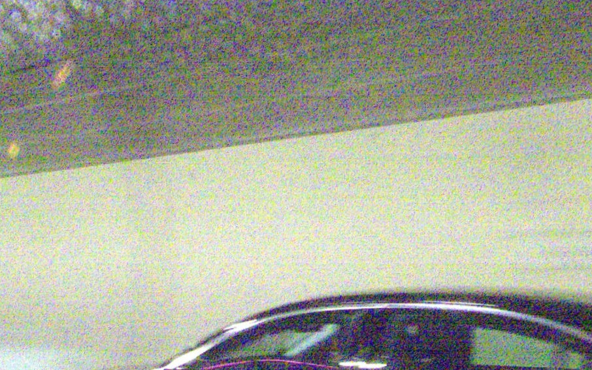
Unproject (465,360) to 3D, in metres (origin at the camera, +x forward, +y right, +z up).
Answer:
(2.49, 0.66, -0.66)

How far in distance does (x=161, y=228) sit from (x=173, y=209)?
0.32 meters

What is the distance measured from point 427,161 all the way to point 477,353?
427 centimetres

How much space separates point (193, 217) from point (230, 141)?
1090 millimetres

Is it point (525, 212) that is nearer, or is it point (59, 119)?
point (525, 212)

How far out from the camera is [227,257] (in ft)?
25.4

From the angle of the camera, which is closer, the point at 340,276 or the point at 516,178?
the point at 516,178

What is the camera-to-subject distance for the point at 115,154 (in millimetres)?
8419

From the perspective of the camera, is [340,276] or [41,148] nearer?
[340,276]

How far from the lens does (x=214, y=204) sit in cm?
784

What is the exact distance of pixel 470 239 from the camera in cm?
647

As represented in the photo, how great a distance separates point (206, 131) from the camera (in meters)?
7.72

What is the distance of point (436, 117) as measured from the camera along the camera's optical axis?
653cm

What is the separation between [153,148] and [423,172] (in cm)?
343

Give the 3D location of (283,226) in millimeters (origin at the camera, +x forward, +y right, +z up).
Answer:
(7444, -159, -464)

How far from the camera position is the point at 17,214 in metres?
9.45

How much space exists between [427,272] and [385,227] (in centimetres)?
63

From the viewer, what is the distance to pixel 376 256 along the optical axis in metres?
6.90

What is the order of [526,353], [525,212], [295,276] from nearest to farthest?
[526,353], [525,212], [295,276]

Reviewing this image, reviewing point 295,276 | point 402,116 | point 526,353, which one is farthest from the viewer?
point 295,276

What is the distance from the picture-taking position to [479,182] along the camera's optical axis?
6.44 m

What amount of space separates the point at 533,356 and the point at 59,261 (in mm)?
8118

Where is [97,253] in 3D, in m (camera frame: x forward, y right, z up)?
(8.77, -2.78, -0.91)
